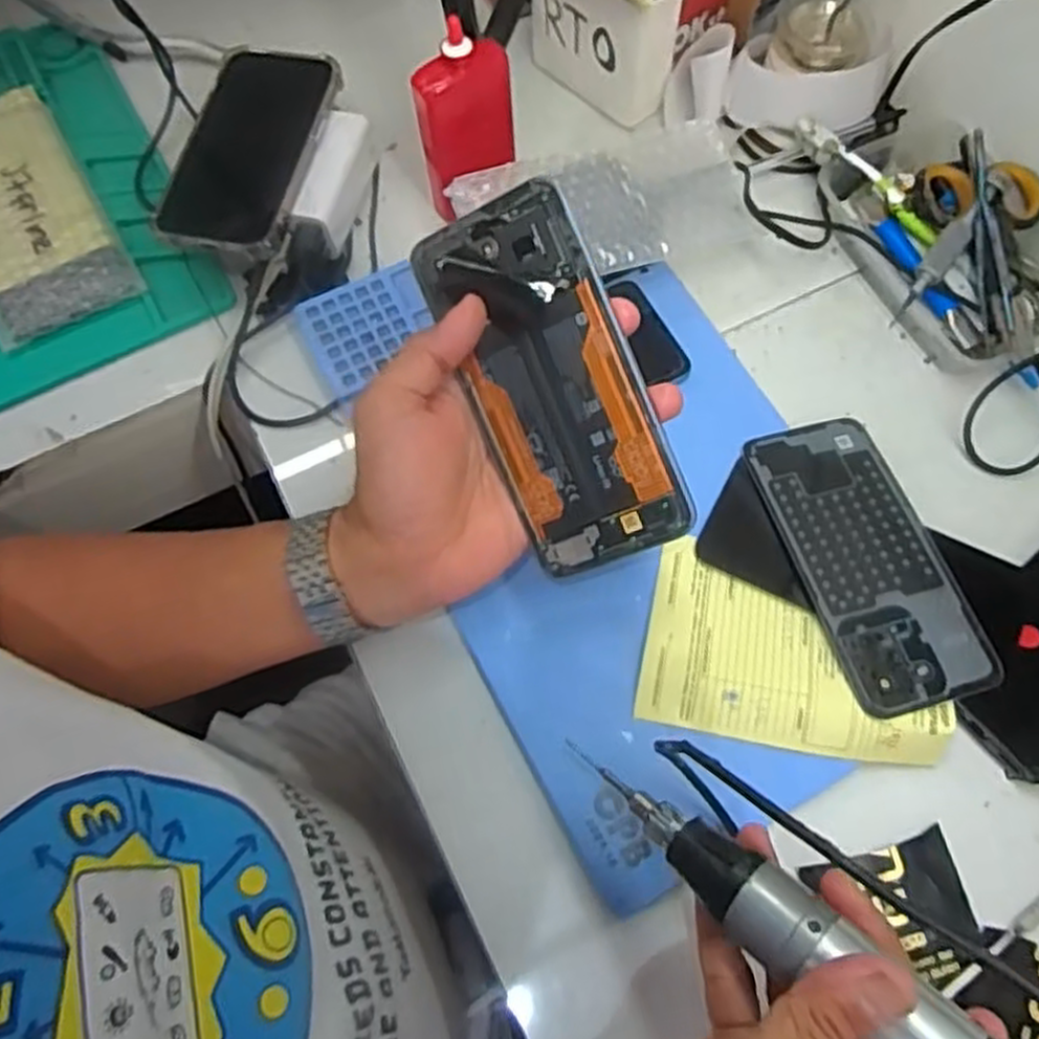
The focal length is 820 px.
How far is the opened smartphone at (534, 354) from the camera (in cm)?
37.7
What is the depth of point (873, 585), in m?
0.443
